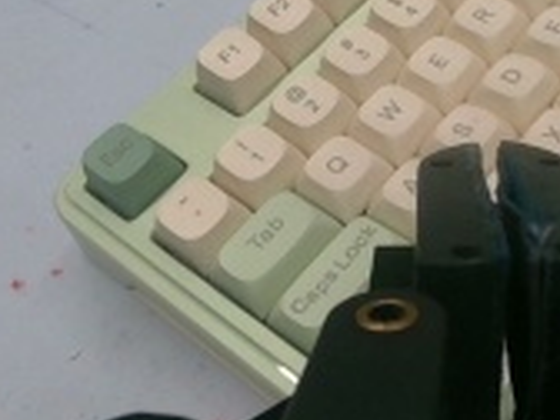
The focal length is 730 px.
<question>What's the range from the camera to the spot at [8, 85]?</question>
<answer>29cm</answer>
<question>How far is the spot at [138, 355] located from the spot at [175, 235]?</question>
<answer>4cm</answer>
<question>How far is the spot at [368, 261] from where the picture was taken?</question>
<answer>15cm</answer>
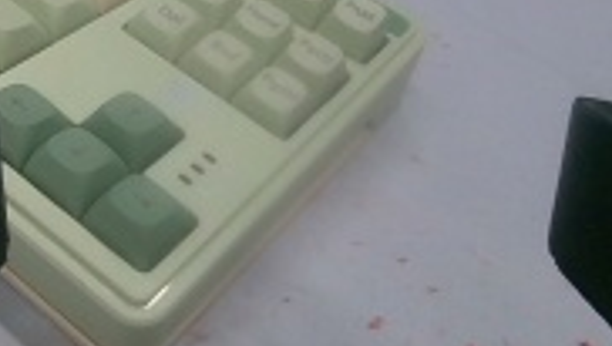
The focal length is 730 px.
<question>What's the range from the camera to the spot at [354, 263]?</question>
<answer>21cm</answer>
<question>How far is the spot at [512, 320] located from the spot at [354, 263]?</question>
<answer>5cm</answer>
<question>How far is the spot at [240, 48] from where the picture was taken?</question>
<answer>20cm</answer>
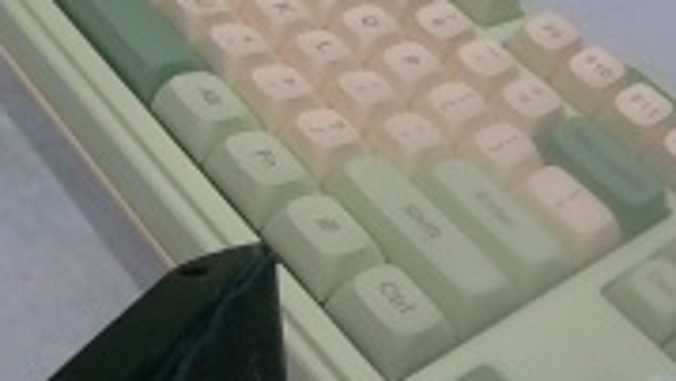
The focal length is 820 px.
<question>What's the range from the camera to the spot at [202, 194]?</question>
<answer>19cm</answer>
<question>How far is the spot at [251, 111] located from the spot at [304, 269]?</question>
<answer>5cm</answer>
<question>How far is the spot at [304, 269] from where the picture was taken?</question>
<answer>18cm</answer>
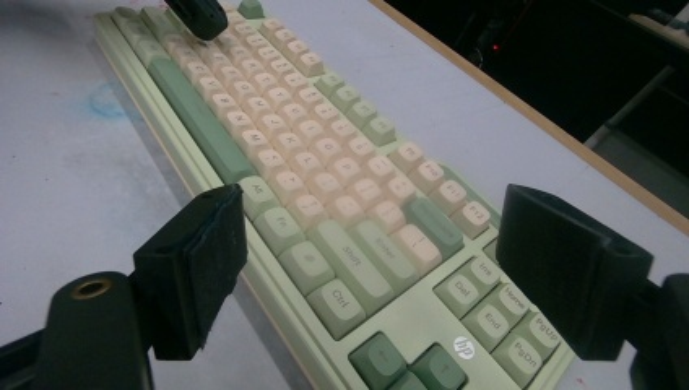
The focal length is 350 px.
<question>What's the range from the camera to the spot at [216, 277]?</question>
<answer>8cm</answer>
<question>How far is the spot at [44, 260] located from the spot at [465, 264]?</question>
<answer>20cm</answer>
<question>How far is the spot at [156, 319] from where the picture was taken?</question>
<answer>7cm</answer>
